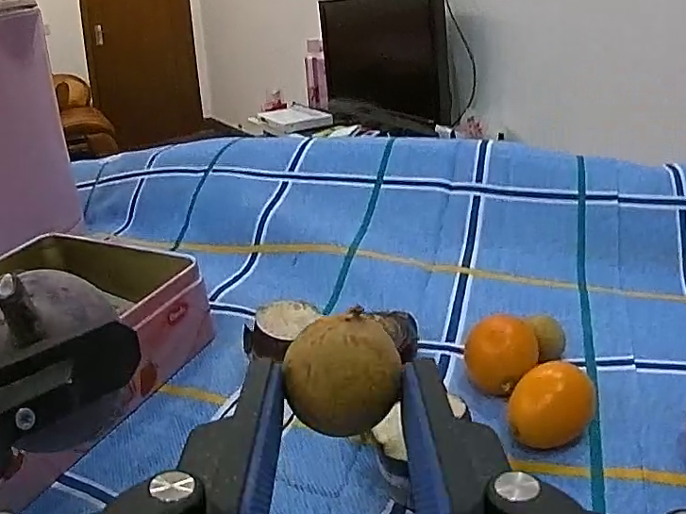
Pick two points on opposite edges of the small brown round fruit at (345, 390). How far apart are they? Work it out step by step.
Actual size ≈ 2.6 cm
Endpoints: (335, 315), (352, 436)
Size in pixels = √((352 − 335)² + (436 − 315)²) = 122 px
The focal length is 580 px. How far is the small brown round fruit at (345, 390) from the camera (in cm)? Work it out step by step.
Distance = focal length × actual size ÷ size in pixels = 580 × 2.6 ÷ 122 = 12.4 cm
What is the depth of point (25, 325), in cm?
12.2
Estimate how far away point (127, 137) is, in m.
4.323
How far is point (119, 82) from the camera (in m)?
4.171
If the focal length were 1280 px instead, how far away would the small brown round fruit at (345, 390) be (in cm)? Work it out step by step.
Distance = focal length × actual size ÷ size in pixels = 1280 × 2.6 ÷ 122 = 27.3 cm
